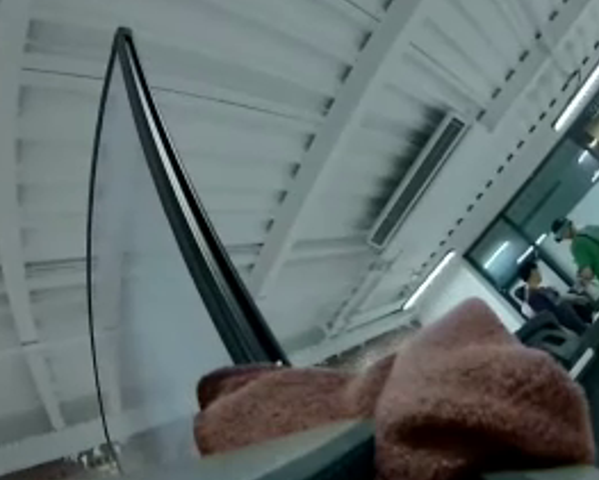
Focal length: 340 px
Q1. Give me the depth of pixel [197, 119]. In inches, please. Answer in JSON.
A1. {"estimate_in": 70.1}

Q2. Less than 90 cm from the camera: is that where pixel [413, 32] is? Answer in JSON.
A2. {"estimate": false}

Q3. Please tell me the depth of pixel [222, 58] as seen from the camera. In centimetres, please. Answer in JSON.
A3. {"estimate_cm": 160.6}

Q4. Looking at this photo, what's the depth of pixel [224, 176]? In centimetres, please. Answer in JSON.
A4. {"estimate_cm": 213.9}

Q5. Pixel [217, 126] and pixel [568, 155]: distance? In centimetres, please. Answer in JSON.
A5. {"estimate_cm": 443.3}

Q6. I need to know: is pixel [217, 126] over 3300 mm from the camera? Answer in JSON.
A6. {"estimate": false}

